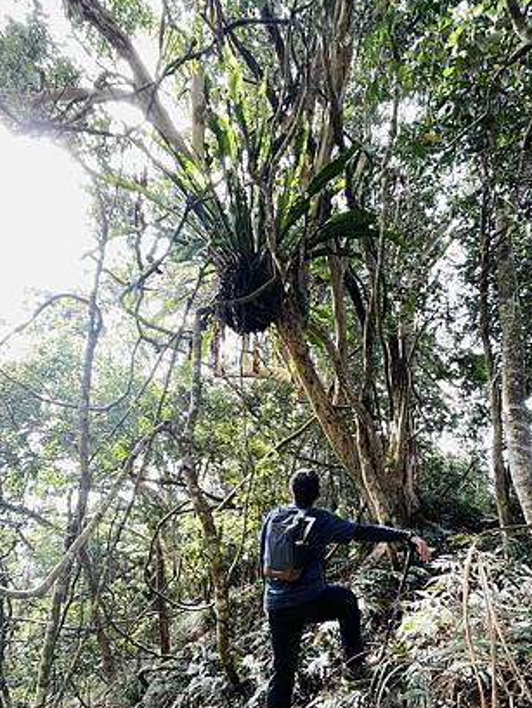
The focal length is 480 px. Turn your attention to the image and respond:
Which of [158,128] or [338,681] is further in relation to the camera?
[158,128]

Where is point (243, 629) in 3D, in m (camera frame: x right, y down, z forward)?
(-0.18, 2.24, 3.60)

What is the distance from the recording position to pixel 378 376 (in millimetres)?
4879

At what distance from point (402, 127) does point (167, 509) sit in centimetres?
356

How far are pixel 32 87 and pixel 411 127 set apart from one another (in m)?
2.47

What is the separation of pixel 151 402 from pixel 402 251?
267cm

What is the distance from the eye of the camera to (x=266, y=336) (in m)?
4.00

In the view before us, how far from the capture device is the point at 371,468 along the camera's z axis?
2934mm

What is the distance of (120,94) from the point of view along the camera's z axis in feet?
11.9

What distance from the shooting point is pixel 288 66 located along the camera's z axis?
2.34 meters

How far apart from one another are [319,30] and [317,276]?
1.91m

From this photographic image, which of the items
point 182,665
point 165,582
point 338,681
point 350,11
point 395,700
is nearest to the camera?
point 395,700

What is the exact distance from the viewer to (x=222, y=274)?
282 cm

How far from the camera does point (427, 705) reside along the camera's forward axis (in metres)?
1.61

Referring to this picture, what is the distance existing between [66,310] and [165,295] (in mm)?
2242

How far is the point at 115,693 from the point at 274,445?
2.48 meters

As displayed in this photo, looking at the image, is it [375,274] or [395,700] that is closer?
[395,700]

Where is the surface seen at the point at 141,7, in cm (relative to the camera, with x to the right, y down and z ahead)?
(-87, -240, 374)

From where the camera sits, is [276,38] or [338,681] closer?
[338,681]

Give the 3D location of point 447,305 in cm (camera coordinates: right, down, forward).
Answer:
(156, -39, 413)

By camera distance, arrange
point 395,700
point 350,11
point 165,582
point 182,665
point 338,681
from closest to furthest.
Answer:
1. point 395,700
2. point 338,681
3. point 350,11
4. point 182,665
5. point 165,582

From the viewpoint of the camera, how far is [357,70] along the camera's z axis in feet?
12.0

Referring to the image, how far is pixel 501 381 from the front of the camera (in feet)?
9.94
